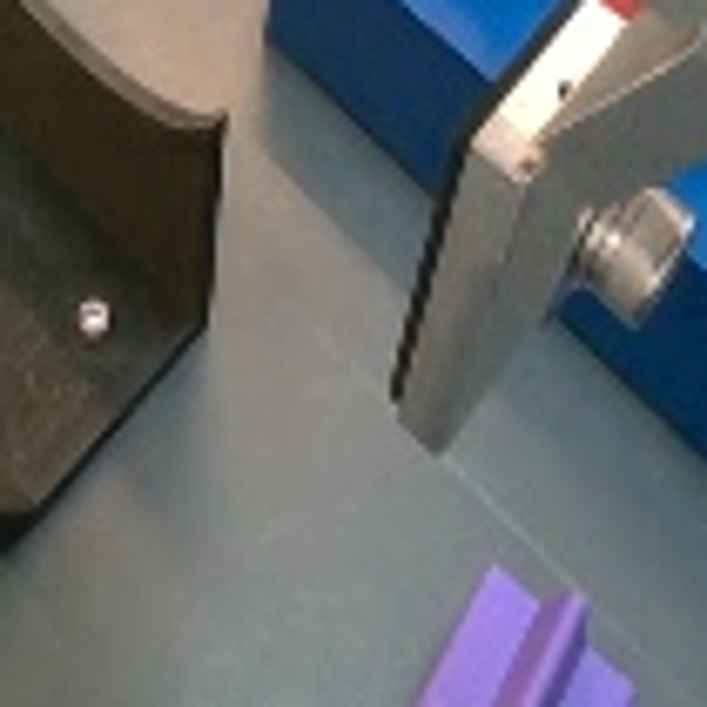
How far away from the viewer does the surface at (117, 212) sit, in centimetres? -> 33.1 centimetres
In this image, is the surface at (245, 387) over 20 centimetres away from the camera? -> yes
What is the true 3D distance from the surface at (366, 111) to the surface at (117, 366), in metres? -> 0.121 metres
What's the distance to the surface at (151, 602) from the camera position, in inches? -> 11.8 inches
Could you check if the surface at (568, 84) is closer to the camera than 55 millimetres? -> no
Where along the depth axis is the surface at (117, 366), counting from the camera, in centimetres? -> 32.1 centimetres
